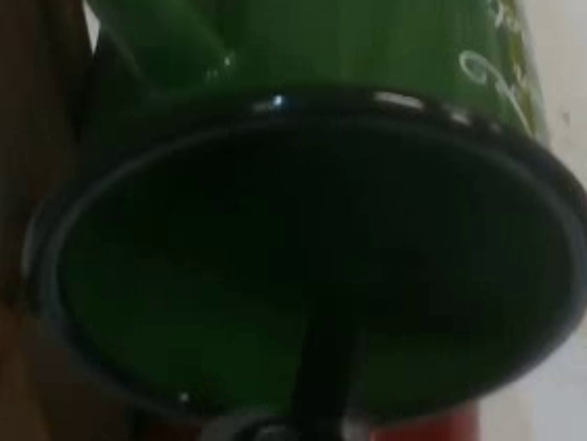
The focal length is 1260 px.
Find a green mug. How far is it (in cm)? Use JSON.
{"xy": [349, 185], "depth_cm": 22.7}
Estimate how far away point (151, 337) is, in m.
0.219
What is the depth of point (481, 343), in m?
0.225
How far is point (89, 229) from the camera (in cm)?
19.7
